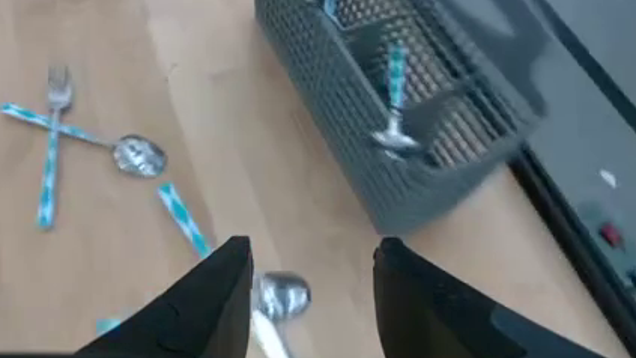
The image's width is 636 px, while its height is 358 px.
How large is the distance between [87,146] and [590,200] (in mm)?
1451

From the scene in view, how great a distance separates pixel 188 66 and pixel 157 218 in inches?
7.09

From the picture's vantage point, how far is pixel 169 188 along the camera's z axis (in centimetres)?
44.3

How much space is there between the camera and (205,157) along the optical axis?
18.55 inches

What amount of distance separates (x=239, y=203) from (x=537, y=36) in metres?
0.274

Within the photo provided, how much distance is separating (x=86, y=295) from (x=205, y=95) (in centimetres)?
22.9

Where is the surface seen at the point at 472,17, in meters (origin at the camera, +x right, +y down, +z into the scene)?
(0.116, -0.123, 0.381)

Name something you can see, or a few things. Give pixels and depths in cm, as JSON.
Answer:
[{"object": "spoon", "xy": [275, 297], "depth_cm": 41.8}]

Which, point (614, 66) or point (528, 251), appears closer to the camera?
point (528, 251)

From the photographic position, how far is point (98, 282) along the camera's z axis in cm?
40.2

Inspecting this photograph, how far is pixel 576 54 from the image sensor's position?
70.28 inches

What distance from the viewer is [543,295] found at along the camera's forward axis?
455 mm

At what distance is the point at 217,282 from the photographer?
0.078 m

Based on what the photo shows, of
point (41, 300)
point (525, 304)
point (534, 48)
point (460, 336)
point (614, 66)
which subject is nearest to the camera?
point (460, 336)

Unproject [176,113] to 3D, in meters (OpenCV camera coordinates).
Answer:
(-0.146, -0.067, 0.490)

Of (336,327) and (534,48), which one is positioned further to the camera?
(336,327)

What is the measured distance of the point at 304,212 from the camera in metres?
0.460

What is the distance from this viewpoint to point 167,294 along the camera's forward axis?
73mm
